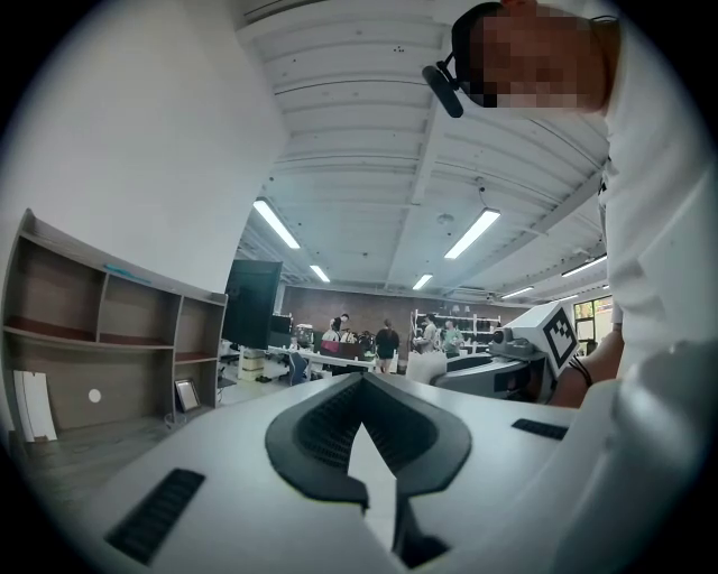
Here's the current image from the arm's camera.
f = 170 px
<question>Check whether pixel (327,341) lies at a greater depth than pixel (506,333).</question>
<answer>yes</answer>
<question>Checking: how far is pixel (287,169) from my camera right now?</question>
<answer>5.6 feet</answer>
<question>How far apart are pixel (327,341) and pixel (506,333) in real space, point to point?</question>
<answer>8.8 feet</answer>
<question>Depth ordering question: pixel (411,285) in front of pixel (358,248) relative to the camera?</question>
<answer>no</answer>
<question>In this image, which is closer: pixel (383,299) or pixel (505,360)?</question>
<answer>pixel (505,360)</answer>
